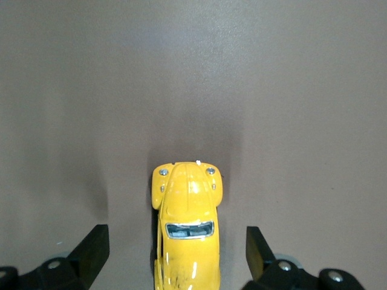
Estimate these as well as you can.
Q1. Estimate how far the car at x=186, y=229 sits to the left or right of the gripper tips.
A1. Right 0.6 centimetres

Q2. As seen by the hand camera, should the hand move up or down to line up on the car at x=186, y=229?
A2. Up

